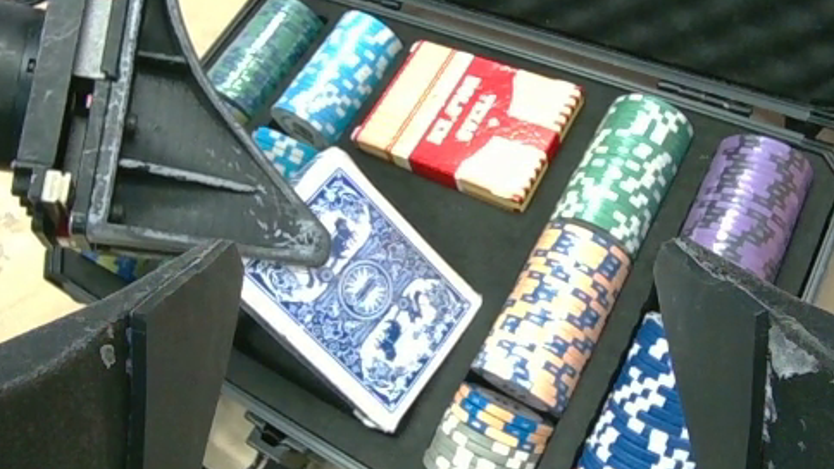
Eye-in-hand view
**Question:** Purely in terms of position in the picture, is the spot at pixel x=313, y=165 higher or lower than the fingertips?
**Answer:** higher

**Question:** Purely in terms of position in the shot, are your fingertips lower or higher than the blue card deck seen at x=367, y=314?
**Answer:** higher

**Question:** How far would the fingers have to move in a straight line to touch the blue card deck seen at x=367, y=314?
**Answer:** 6.3 inches

